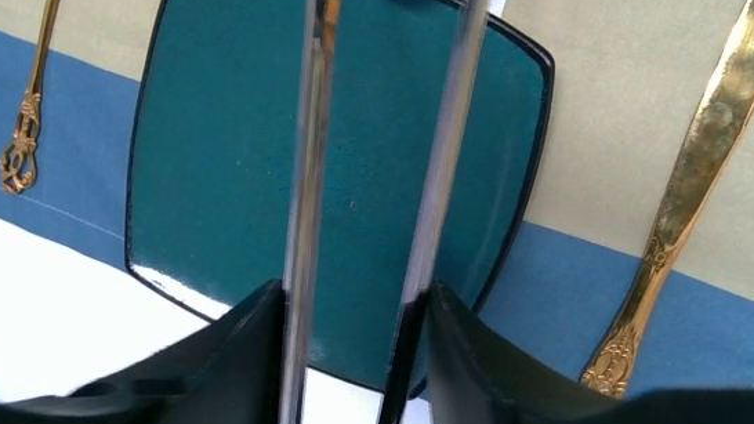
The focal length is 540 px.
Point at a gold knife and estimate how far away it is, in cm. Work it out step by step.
Position in the image: (695, 167)
Edges: (678, 155), (719, 173)
Apparent span = sqrt((719 - 678)**2 + (173 - 155)**2) = 45 px
Actual span ~ 1.8 cm
Depth = focal length * actual span / apparent span = 540 * 1.8 / 45 = 21.6 cm
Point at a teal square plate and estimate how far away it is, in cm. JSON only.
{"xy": [211, 142], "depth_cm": 25.6}
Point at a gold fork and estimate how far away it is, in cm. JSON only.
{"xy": [49, 17], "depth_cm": 27.8}
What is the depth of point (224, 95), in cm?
24.7
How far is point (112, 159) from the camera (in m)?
0.291
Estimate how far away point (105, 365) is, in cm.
33.5
